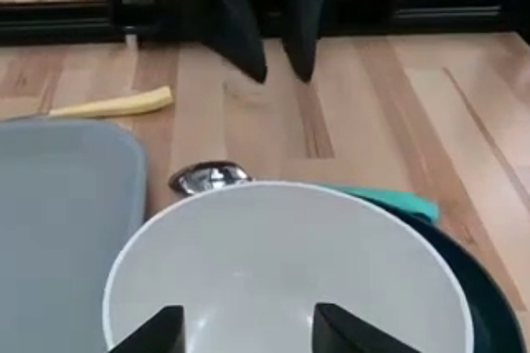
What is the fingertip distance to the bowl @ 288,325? 18.3 centimetres
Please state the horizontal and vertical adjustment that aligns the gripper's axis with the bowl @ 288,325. 3.4 centimetres to the right; 8.7 centimetres down
